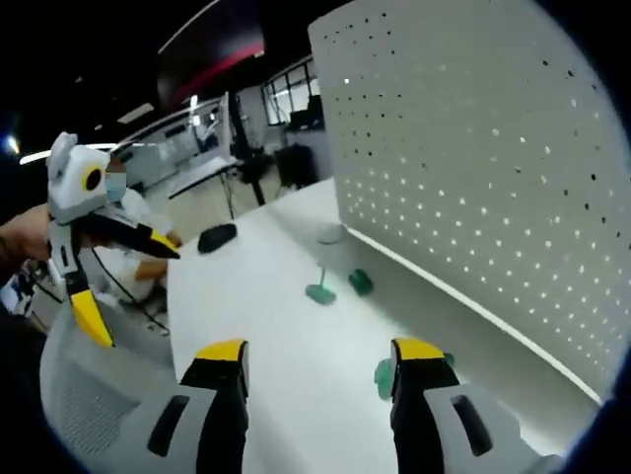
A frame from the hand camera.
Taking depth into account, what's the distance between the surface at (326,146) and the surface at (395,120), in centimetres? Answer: 214.5 centimetres
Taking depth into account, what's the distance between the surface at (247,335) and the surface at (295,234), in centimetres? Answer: 22.1 centimetres
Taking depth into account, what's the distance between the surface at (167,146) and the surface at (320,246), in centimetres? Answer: 571.7 centimetres
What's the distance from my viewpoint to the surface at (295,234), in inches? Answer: 16.0 inches
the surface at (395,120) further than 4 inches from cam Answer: Yes
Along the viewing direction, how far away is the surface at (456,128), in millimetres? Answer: 139 millimetres
